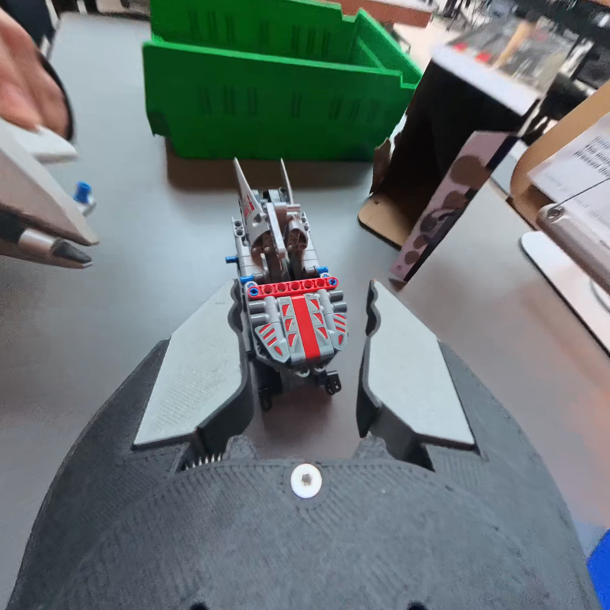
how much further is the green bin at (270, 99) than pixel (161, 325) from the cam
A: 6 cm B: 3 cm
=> A
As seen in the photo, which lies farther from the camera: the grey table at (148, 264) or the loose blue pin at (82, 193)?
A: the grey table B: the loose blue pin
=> A
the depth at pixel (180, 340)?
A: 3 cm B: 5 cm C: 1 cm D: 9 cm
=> D
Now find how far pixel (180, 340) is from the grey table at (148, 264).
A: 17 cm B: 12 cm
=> A
